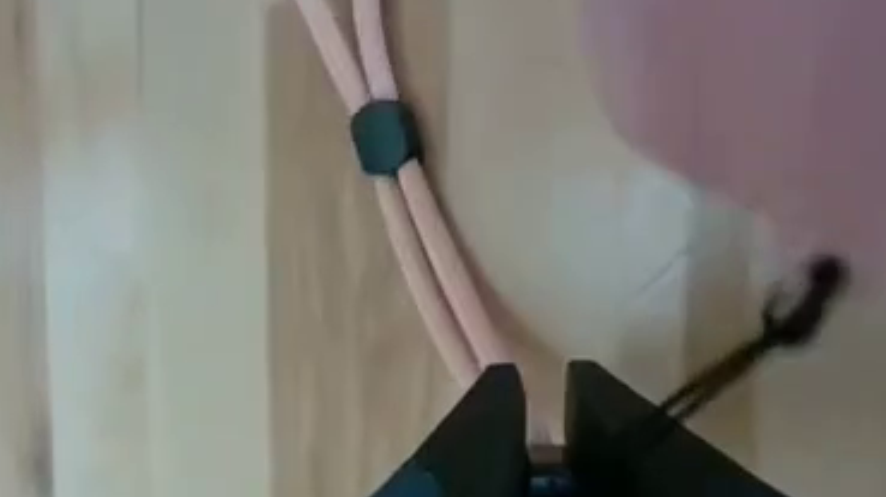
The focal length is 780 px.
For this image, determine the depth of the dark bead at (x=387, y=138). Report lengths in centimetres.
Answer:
That's 13.7 centimetres.
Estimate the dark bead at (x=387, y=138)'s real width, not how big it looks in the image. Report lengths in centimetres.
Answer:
Looks like 1.2 centimetres.
